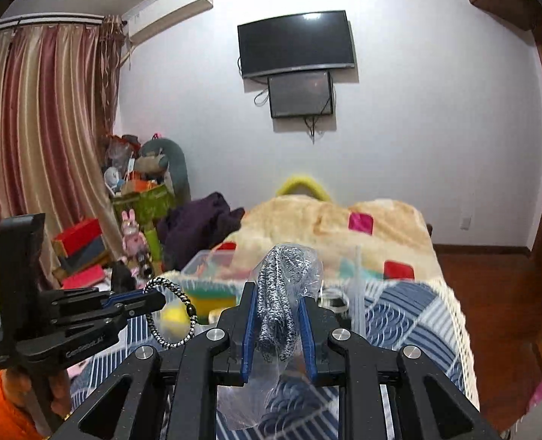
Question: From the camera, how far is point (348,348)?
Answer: 0.066 m

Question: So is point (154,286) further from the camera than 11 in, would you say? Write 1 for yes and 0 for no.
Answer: 0

